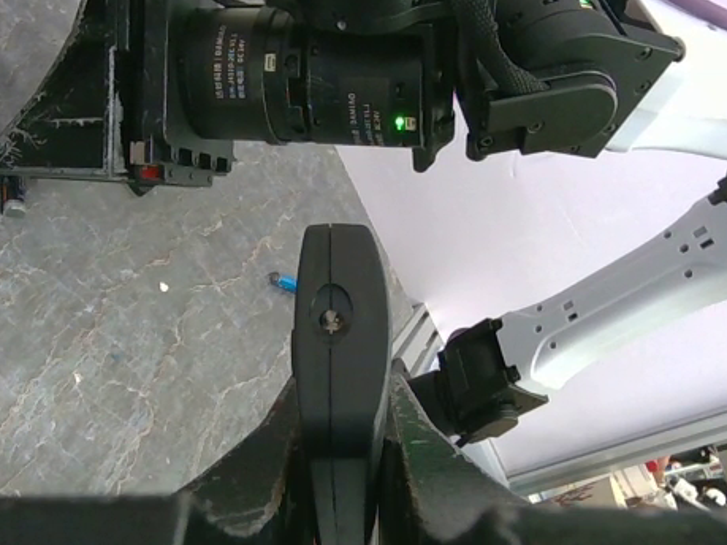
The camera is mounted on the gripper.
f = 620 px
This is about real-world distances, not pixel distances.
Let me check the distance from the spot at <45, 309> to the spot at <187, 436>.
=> roughly 11 cm
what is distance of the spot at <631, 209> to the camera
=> roughly 79 cm
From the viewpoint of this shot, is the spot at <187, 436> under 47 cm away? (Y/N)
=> Y
